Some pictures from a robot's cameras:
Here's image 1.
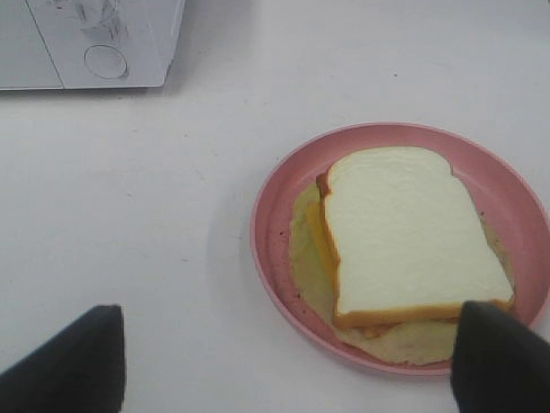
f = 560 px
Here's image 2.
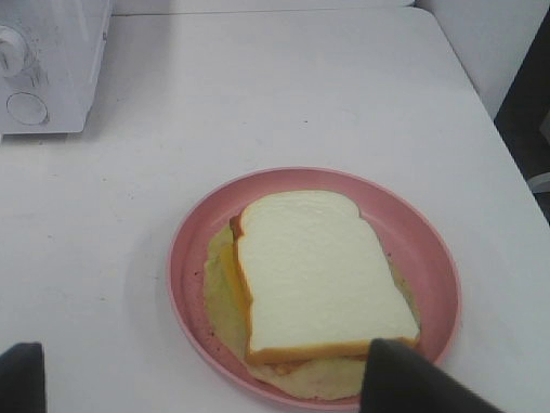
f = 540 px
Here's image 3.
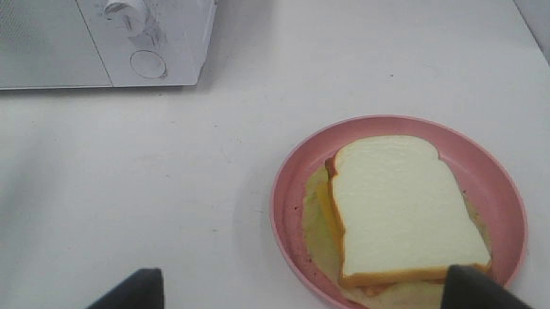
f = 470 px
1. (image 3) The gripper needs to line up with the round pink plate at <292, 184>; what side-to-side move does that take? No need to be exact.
left 2 millimetres
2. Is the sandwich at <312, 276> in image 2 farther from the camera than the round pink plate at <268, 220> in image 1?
no
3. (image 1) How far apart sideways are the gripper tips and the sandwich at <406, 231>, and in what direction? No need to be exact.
right 81 millimetres
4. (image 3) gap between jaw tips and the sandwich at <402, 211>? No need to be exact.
253 millimetres
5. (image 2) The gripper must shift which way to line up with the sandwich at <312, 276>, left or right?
right
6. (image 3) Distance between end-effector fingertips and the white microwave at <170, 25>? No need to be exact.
407 millimetres
